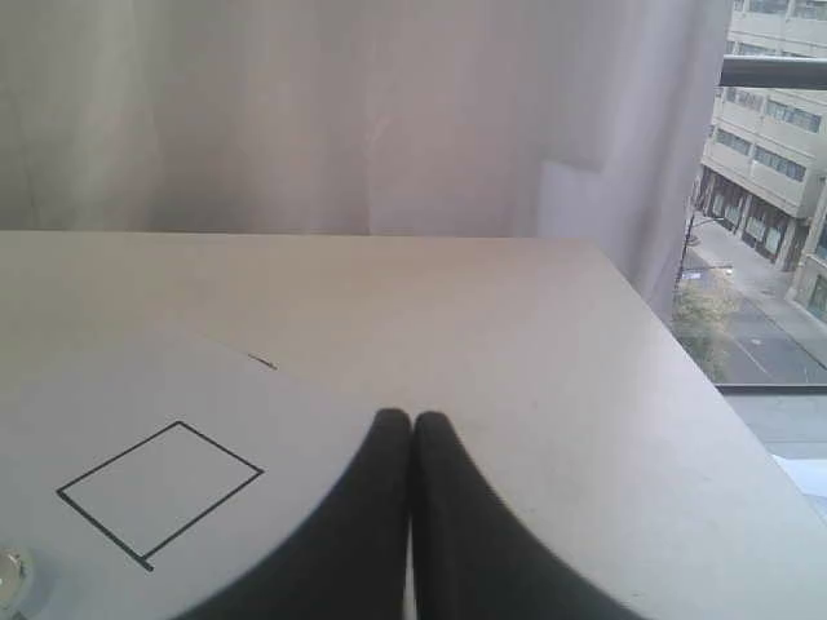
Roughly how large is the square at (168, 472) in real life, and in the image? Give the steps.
True size ≈ 8.3 cm
Edge pixels: (102, 531), (209, 437)
Size in the image = √((209 - 102)² + (531 - 437)²) = 142 px
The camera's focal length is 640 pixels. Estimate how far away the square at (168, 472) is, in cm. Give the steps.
Distance = focal length · true size / size in the image = 640 · 8.3 / 142 = 37.4 cm
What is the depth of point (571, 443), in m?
0.406
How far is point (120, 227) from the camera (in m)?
0.745
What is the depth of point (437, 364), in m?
0.490
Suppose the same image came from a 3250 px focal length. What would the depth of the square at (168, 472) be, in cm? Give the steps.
Distance = focal length · true size / size in the image = 3250 · 8.3 / 142 = 190.0 cm
